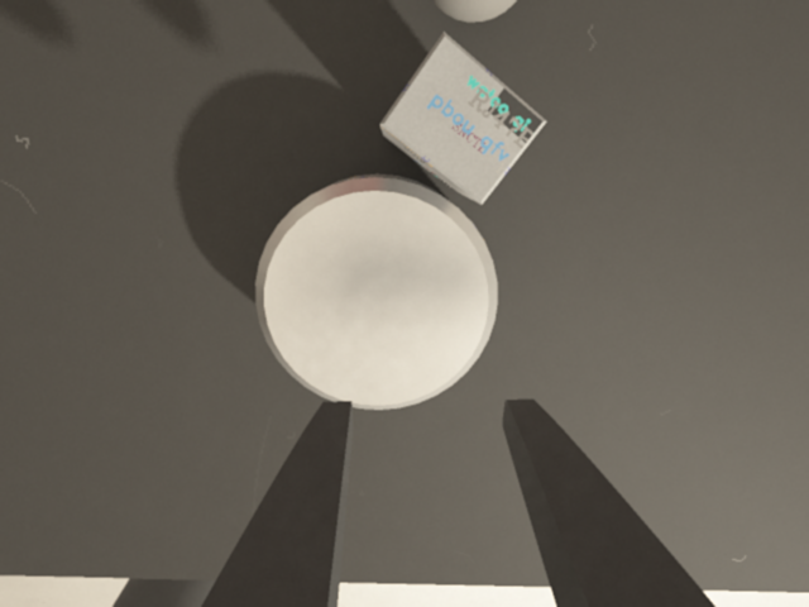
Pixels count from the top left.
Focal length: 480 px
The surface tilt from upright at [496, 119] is 90°.
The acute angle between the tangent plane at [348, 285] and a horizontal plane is 0°.
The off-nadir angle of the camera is 17°.
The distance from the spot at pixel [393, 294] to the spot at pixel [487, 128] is 2.6 inches.
